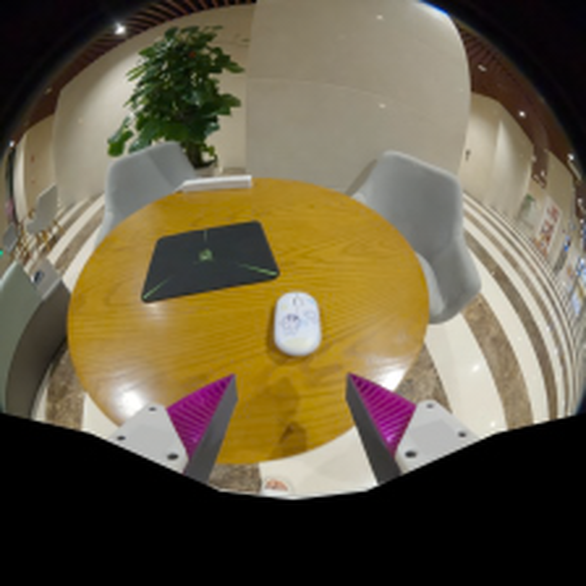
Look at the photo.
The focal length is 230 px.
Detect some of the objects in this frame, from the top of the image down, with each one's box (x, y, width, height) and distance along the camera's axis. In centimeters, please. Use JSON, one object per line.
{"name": "gray chair", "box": [94, 141, 102, 105], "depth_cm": 91.6}
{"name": "gray chair", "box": [353, 152, 128, 172], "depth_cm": 96.4}
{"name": "white rectangular box", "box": [178, 175, 73, 16], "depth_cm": 65.3}
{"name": "black mouse pad", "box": [141, 222, 139, 81], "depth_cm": 41.7}
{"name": "white computer mouse", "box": [275, 293, 47, 63], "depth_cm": 29.8}

